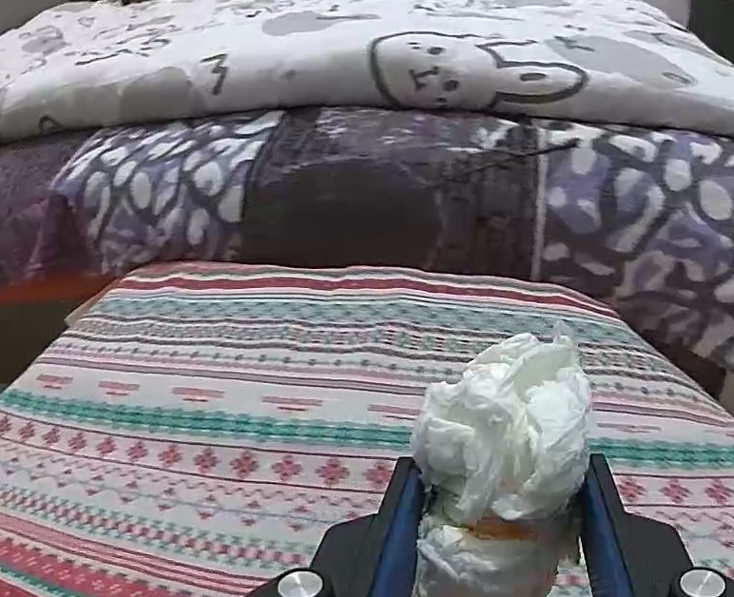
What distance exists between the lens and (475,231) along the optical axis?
48.6 cm

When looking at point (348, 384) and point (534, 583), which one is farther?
point (348, 384)

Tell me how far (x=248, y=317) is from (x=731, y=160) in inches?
17.43

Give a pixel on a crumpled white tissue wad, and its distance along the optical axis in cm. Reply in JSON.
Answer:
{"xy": [505, 427], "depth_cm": 10.1}

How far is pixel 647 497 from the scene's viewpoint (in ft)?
0.94

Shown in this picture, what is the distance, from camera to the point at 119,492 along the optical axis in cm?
34.2

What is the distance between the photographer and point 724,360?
430 mm

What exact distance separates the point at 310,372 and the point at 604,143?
0.32 meters

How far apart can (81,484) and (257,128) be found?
1.253 ft

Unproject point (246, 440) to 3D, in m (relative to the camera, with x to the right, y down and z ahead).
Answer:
(-0.078, 0.087, 0.357)

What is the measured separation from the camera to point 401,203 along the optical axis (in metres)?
0.50

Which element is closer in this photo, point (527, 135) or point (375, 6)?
point (527, 135)

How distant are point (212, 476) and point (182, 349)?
126 mm

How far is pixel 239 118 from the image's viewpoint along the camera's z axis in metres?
0.61

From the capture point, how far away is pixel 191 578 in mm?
289

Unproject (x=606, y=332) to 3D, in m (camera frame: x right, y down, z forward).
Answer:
(0.179, 0.025, 0.413)

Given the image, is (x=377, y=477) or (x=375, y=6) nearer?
(x=377, y=477)

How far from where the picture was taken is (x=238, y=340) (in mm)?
440
